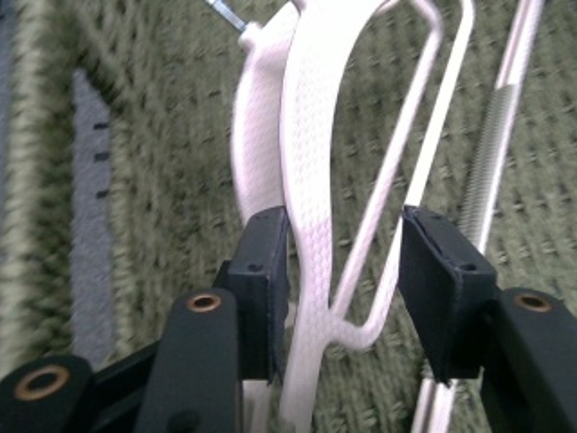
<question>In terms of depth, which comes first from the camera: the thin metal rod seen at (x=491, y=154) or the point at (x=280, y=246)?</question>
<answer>point at (x=280, y=246)</answer>
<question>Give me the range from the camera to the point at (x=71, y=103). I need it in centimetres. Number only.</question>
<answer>9.4</answer>
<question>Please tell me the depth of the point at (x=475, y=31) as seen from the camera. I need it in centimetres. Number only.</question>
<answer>22.6</answer>
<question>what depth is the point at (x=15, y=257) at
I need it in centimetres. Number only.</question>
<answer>6.8</answer>
